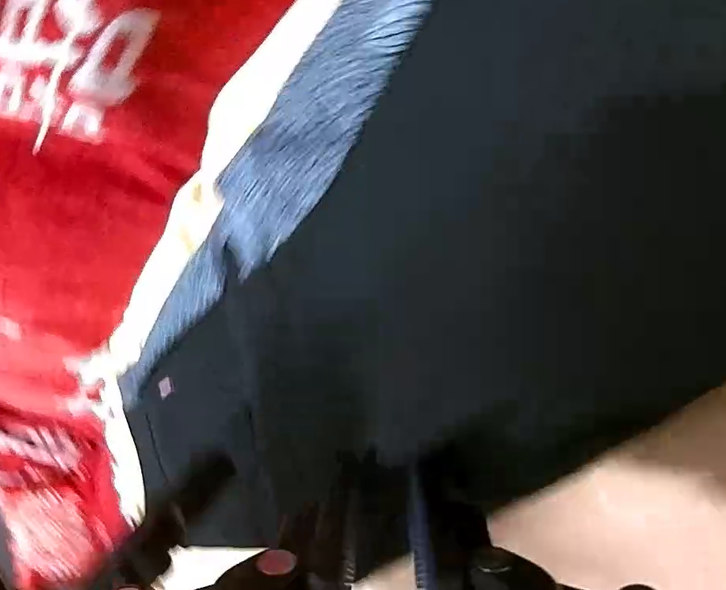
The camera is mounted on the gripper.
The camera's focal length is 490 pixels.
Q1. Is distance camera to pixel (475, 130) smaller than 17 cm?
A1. Yes

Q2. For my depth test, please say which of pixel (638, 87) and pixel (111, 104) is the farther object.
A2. Pixel (111, 104)

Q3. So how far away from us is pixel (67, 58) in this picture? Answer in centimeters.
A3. 20.4 cm

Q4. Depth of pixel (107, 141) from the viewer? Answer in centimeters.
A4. 27.1 cm

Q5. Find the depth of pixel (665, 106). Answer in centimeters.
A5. 10.1 cm

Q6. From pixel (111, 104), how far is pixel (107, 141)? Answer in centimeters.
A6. 3.6 cm

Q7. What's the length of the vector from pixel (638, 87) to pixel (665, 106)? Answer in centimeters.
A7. 0.9 cm

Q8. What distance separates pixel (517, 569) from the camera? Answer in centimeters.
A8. 6.9 cm

